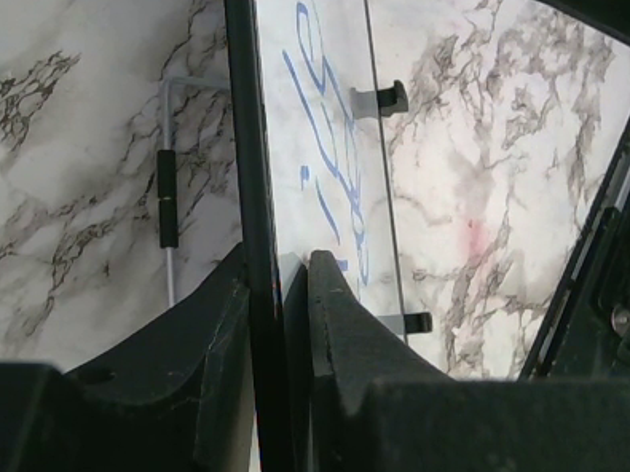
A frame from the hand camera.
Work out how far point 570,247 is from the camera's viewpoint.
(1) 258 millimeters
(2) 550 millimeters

(2) 550 millimeters

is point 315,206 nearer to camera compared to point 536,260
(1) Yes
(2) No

(1) Yes

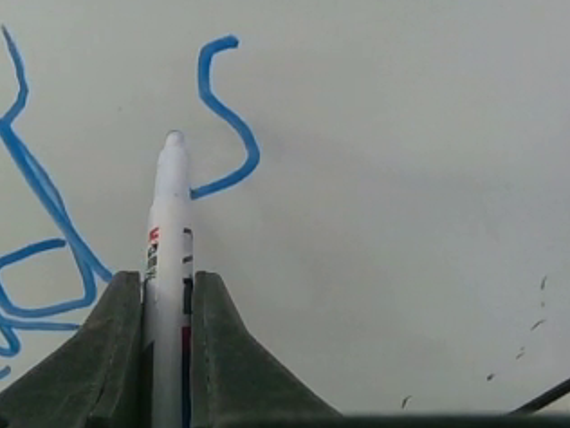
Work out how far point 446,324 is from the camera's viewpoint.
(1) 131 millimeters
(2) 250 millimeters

(2) 250 millimeters

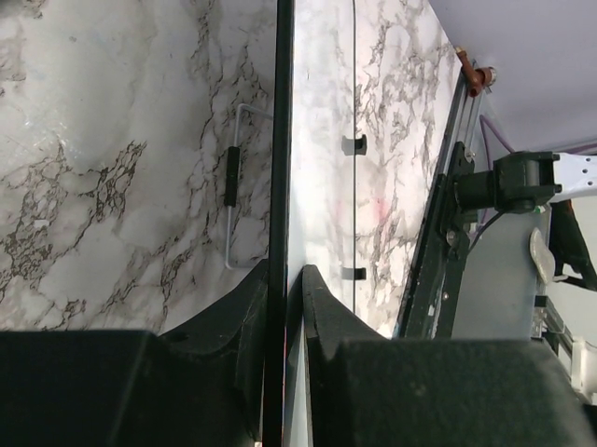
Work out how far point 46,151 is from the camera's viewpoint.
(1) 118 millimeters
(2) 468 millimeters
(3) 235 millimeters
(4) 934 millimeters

(3) 235 millimeters

